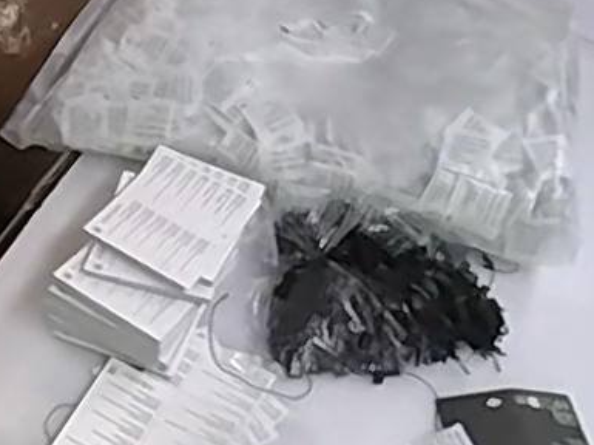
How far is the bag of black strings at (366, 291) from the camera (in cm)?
65.1
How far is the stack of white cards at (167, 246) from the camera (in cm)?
64.6
